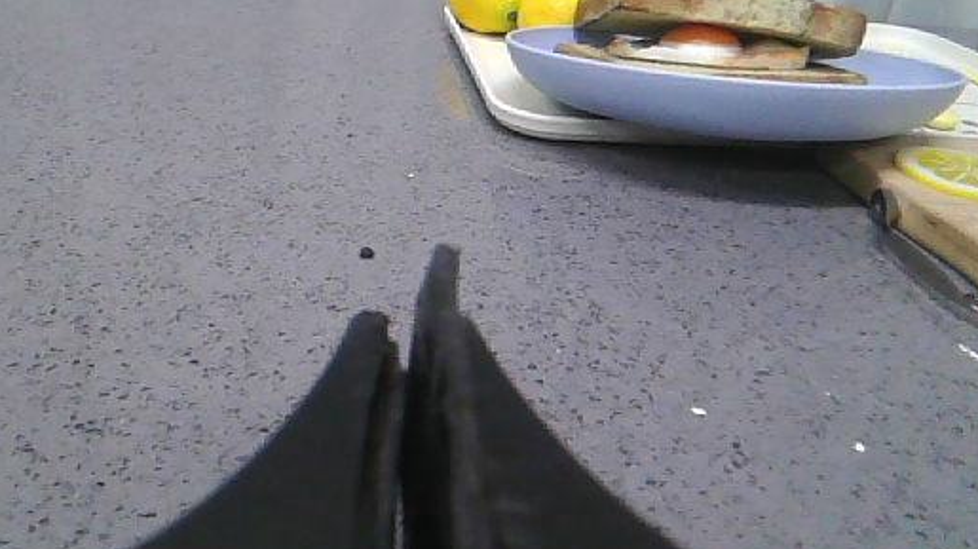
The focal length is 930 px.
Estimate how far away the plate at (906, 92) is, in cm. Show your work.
Actual size ≈ 19.0 cm
Edges: (520, 72), (946, 106)
Size in pixels = √((946 − 520)² + (106 − 72)²) = 427 px
Depth = focal length × actual size / size in pixels = 930 × 19.0 / 427 = 41.4 cm
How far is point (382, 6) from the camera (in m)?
0.738
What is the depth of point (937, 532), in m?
0.232
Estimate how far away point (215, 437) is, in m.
0.242
